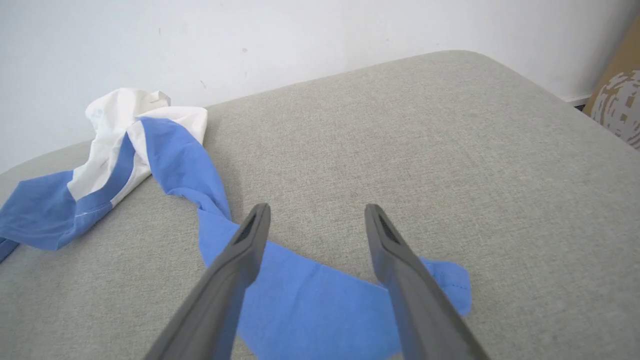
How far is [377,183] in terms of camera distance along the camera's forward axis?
0.784 feet

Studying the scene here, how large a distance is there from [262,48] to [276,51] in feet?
0.101

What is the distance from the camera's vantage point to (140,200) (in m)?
0.282

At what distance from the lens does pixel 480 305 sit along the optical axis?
16.5 cm

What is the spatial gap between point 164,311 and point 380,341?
17.2 centimetres

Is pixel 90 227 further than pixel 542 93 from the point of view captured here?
No

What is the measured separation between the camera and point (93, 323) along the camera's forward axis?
0.669 feet

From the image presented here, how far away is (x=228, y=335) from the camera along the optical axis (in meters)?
0.064

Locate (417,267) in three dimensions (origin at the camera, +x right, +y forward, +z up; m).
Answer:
(0.031, 0.075, -0.027)

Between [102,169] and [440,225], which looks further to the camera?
[102,169]

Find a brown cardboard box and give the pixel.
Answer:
(617, 95)

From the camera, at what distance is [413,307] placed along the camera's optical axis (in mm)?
65

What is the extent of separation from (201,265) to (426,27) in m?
0.628

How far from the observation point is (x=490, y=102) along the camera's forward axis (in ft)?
0.999

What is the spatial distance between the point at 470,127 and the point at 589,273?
0.168 meters

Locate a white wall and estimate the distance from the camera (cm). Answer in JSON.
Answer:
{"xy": [250, 30], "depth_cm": 51.1}

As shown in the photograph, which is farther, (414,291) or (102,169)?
(102,169)

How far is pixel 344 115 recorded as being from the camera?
327 mm

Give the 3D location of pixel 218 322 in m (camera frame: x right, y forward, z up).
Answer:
(-0.025, 0.060, -0.035)
